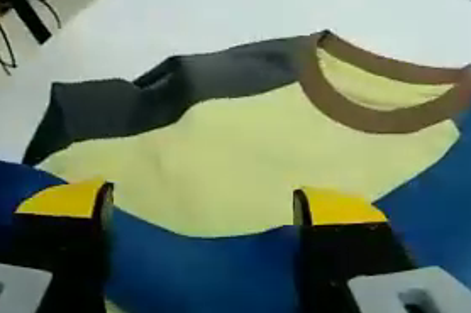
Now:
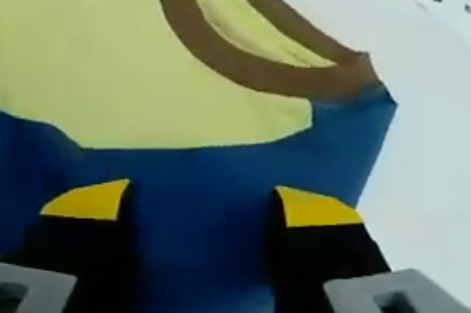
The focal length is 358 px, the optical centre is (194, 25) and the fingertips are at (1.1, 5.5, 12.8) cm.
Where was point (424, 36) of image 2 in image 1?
out of view
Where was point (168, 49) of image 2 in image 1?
[339, 135]
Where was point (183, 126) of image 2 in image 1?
[378, 181]
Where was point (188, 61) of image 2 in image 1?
[360, 137]
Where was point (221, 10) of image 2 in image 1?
[359, 90]
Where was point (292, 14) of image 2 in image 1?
[406, 65]
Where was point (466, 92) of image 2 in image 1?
out of view
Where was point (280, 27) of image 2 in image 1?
[404, 80]
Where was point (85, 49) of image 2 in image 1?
[278, 165]
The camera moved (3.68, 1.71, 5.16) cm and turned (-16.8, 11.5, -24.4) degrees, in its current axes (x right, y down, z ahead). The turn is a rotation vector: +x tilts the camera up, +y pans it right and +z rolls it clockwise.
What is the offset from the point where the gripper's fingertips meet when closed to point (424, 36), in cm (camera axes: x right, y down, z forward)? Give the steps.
In image 1: out of view, so can't triangulate
Depth: about 20.3 cm
Right of the camera: about 15.2 cm
Down from the camera: about 0.7 cm
From the fingertips = (right, down, depth) - fingertips = (15.2, 0.7, 20.3) - (1.1, 5.5, 12.8) = (14.1, -4.8, 7.5) cm
Would the fingertips close on that exact spot? no
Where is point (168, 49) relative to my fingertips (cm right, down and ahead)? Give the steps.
In image 1: (339, 135)
Lens distortion: too large to triangulate
Depth: about 17.5 cm
Right of the camera = (x - centre x) * depth / focal length = (168 - 194) * 17.5 / 358 = -1.3 cm
Down from the camera = (y - centre y) * depth / focal length = (49 - 25) * 17.5 / 358 = 1.2 cm
From the fingertips = (right, down, depth) - fingertips = (-1.3, 1.2, 17.5) - (1.1, 5.5, 12.8) = (-2.4, -4.3, 4.7) cm
Would the fingertips close on that exact spot? no
